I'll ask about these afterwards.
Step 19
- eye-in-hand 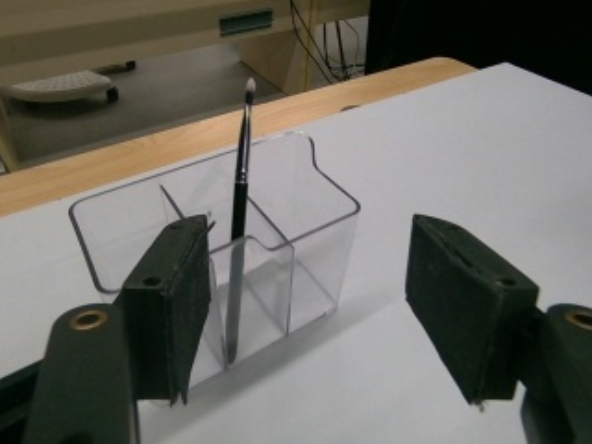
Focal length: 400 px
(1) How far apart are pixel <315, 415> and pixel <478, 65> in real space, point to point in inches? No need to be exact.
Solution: 54
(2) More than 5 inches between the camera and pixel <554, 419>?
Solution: No.
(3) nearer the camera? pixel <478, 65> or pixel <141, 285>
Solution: pixel <141, 285>
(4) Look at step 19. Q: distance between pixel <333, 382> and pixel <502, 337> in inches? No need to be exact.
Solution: 7
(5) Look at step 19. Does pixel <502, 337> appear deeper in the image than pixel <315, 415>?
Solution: No.
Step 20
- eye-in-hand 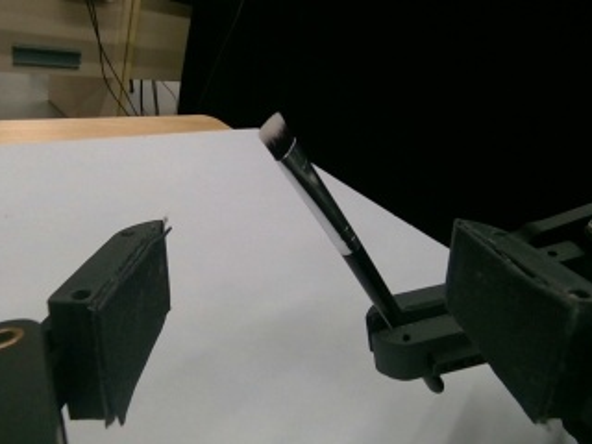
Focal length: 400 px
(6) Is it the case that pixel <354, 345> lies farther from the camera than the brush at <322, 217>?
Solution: Yes.
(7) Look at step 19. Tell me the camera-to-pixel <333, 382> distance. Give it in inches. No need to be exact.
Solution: 9
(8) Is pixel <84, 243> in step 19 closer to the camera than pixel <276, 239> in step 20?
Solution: Yes.
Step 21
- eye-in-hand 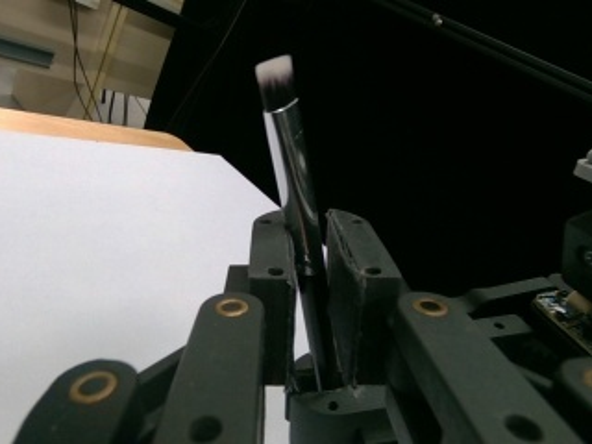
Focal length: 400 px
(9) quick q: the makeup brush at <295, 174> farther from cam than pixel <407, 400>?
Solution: Yes.
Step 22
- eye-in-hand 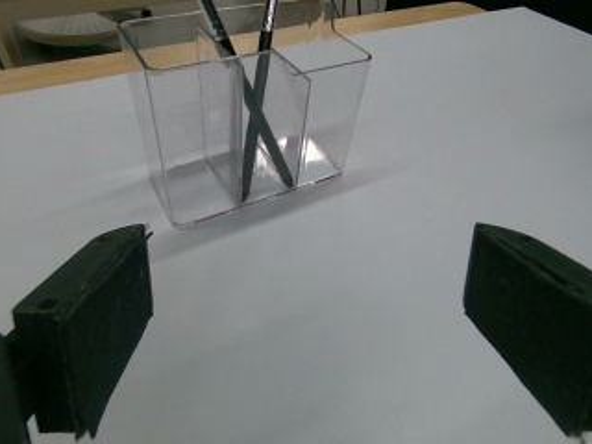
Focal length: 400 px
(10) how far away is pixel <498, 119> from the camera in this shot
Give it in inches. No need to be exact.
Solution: 15
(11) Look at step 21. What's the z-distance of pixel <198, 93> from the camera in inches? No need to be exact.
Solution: 55
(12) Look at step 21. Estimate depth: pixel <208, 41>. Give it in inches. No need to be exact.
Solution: 52
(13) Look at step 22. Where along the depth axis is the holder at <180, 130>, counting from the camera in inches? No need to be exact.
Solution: 8
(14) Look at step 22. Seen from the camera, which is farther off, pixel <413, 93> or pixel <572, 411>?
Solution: pixel <413, 93>
